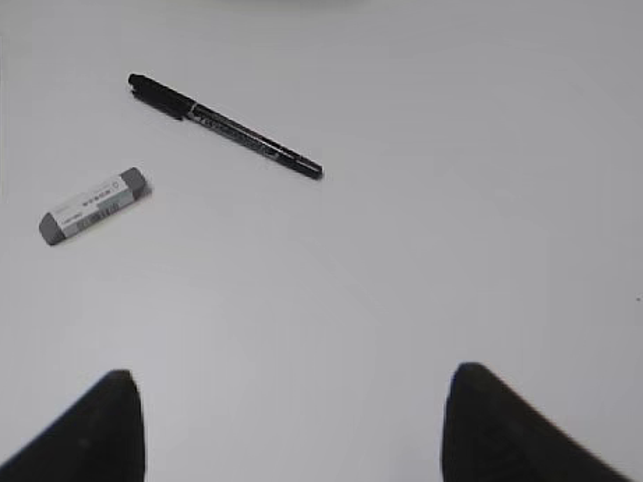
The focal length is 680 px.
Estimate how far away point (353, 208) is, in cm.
39.5
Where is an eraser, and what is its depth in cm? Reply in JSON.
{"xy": [94, 202], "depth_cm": 38.6}
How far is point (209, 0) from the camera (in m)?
0.472
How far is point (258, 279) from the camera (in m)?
0.375
